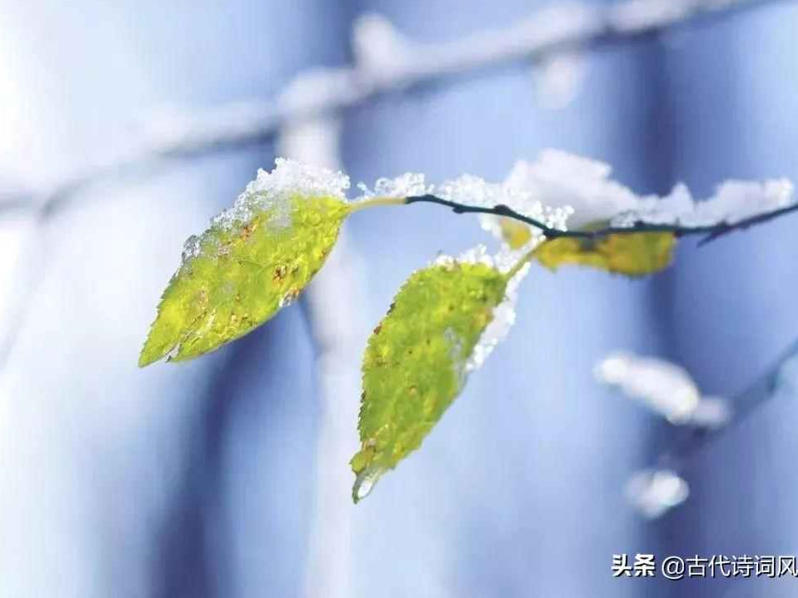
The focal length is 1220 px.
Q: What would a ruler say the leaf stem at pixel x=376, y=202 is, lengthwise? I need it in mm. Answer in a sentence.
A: Lengthwise, the leaf stem at pixel x=376, y=202 comes in at around 11mm.
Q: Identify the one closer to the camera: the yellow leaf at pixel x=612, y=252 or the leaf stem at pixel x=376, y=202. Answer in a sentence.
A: Of the yellow leaf at pixel x=612, y=252 and the leaf stem at pixel x=376, y=202, nearest the camera position is the leaf stem.
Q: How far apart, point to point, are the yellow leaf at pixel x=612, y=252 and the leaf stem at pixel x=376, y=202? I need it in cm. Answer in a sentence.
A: As the crow flies, the yellow leaf at pixel x=612, y=252 to the leaf stem at pixel x=376, y=202 is 6.4cm.
